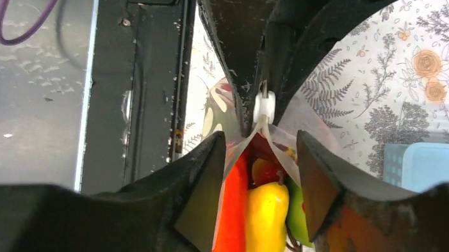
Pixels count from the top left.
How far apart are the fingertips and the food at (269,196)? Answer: It measures 11.1cm.
